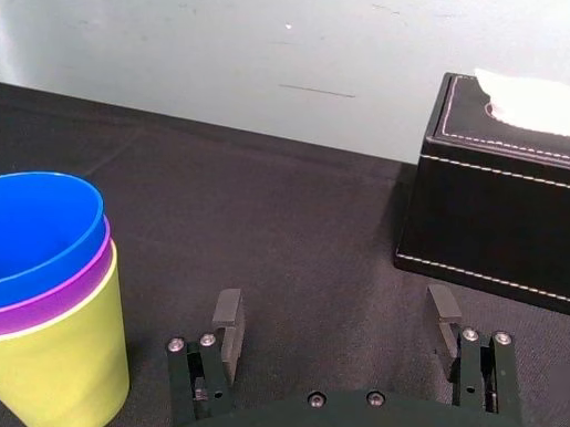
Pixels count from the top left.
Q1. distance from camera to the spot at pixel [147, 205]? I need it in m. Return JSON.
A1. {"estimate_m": 0.34}

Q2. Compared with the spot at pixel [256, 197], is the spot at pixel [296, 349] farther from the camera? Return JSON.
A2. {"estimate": false}

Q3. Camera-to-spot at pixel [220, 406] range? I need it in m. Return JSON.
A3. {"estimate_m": 0.14}

